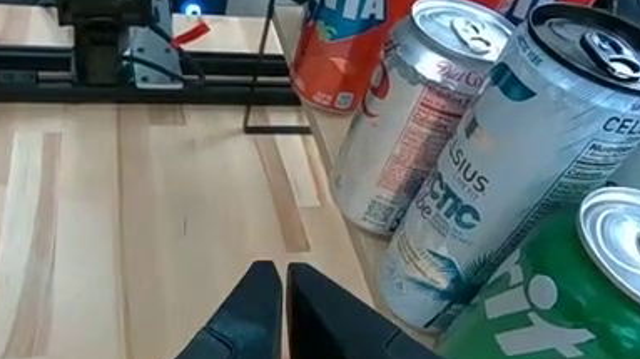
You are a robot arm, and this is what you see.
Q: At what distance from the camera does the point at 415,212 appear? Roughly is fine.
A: Its depth is about 26 centimetres.
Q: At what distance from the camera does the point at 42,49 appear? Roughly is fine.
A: Its depth is about 55 centimetres.
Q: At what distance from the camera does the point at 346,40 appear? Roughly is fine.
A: Its depth is about 35 centimetres.
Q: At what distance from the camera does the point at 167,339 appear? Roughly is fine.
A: Its depth is about 39 centimetres.
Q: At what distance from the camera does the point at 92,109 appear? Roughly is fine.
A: Its depth is about 54 centimetres.
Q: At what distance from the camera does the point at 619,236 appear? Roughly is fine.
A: Its depth is about 18 centimetres.
